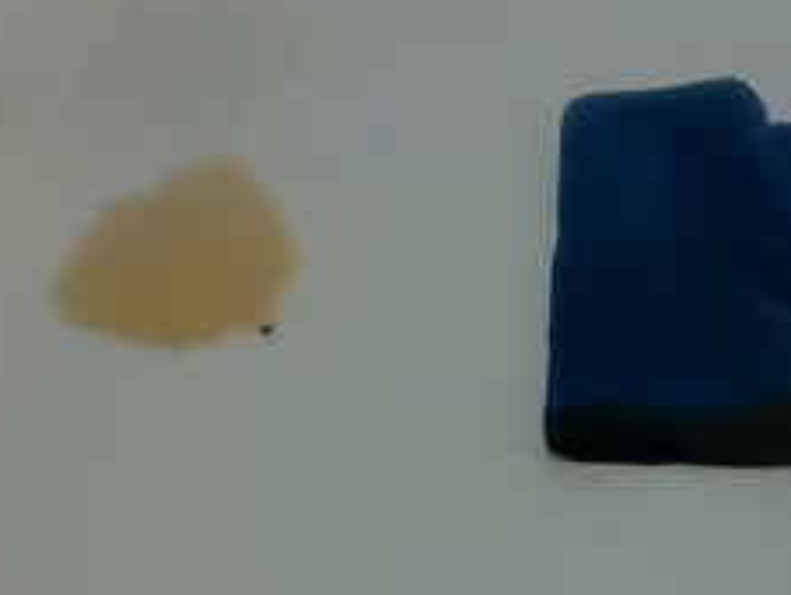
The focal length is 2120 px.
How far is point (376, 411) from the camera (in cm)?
58.3
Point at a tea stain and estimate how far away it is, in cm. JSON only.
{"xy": [183, 257], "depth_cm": 61.4}
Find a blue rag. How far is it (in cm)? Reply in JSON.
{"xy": [726, 278], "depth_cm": 59.0}
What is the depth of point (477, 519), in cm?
56.4
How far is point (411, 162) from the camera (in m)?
0.632
